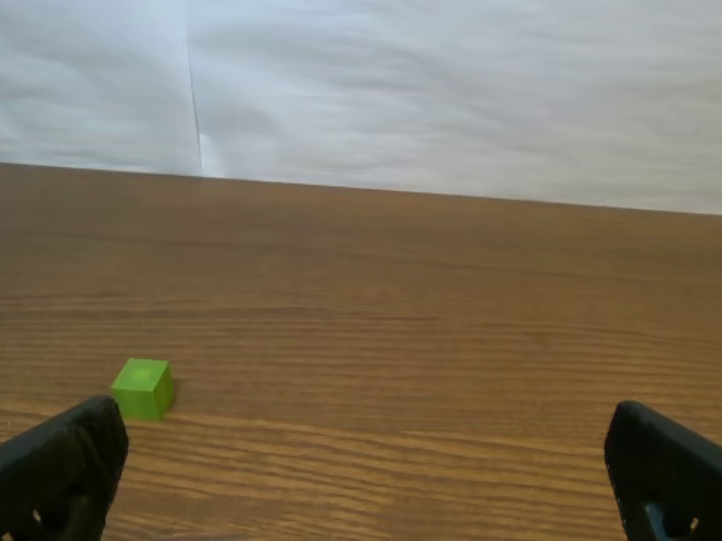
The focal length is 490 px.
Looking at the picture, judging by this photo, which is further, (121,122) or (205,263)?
(121,122)

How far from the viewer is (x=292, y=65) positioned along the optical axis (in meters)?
0.565

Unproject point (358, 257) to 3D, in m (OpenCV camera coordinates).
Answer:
(-0.002, -0.013, 0.495)

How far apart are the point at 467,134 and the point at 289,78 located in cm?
22.0

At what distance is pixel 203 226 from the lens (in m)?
0.533

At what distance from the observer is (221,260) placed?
47.6 cm

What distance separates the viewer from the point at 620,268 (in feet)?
1.653

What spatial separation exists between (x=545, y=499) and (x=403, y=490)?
0.264 feet

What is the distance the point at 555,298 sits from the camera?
0.450m

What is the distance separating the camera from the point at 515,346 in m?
0.391

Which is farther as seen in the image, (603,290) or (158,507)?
(603,290)

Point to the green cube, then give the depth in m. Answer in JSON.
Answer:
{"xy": [143, 386], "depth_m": 0.301}

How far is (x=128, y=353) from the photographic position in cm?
36.0

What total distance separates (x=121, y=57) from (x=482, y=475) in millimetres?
583

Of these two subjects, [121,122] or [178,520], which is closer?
[178,520]

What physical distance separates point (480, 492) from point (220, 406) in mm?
170

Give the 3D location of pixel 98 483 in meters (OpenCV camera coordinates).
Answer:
(-0.048, 0.039, 0.089)

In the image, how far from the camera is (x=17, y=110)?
615 mm
